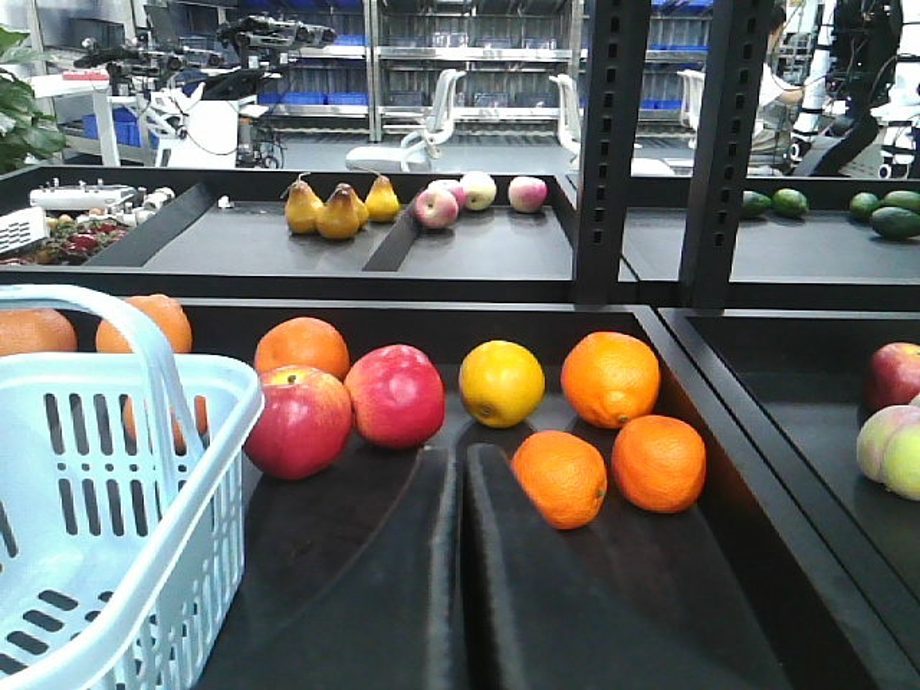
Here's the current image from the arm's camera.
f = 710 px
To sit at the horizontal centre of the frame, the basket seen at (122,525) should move right.
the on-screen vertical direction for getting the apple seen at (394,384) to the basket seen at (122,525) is down
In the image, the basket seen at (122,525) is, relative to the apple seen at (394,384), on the left.
